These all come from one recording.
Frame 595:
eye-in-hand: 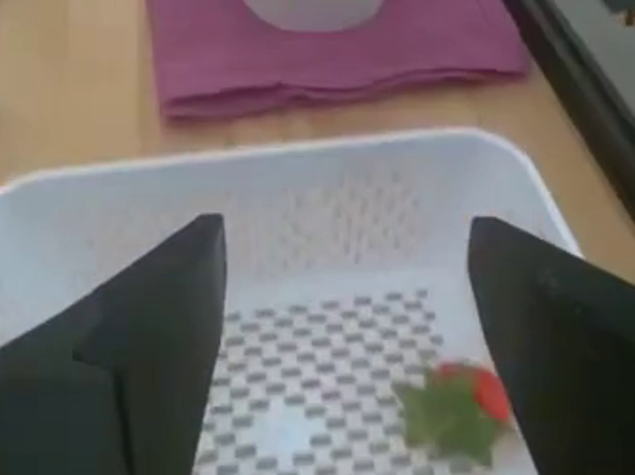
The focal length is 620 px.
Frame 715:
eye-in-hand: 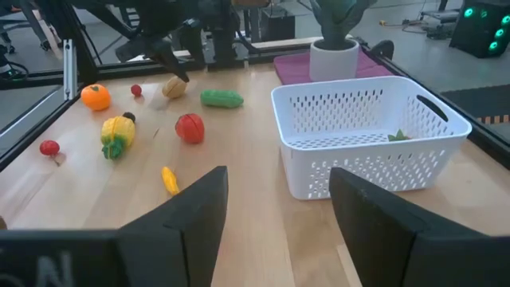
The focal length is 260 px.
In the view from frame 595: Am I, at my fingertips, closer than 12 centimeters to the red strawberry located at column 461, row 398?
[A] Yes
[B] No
B

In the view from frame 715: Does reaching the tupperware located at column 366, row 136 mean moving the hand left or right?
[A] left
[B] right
B

